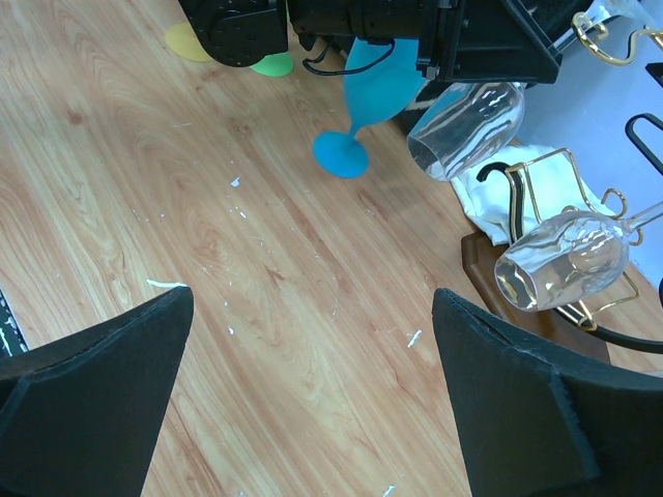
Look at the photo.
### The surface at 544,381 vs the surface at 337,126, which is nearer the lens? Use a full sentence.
Between the surface at 544,381 and the surface at 337,126, the one more in the foreground is the surface at 544,381.

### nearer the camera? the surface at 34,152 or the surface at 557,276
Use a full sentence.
Between the surface at 34,152 and the surface at 557,276, the lens is nearest to the surface at 557,276.

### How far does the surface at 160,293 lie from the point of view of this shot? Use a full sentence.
The surface at 160,293 appears at a camera distance of 35.5 centimeters.

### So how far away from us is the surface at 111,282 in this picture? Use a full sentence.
Along the camera's viewing axis, the surface at 111,282 is 34.5 centimeters out.

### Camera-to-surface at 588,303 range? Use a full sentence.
The camera is separated from the surface at 588,303 by 53.3 centimeters.

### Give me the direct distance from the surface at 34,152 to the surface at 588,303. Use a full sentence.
The 3D distance between the surface at 34,152 and the surface at 588,303 comes to 66.8 centimeters.

